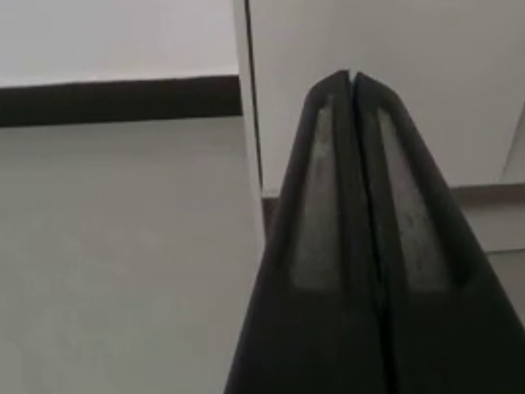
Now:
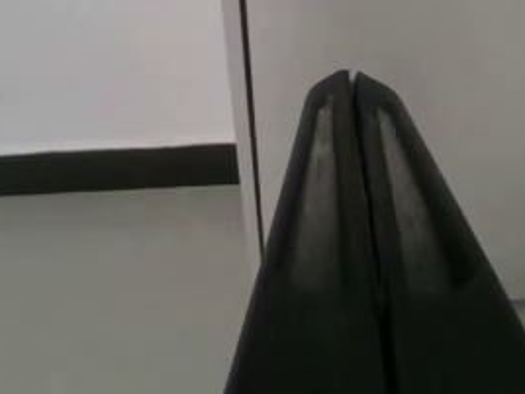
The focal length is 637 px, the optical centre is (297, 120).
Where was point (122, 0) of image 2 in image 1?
out of view
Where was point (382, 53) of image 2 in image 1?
out of view
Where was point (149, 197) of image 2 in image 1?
[159, 124]
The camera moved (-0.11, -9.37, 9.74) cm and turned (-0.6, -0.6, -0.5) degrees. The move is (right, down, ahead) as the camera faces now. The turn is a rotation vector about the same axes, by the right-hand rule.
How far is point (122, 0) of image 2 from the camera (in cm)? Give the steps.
In image 1: out of view, so can't triangulate
Depth by eye ~ 58.6 cm
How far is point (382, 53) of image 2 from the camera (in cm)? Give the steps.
In image 1: out of view, so can't triangulate
Depth by eye ~ 32.8 cm
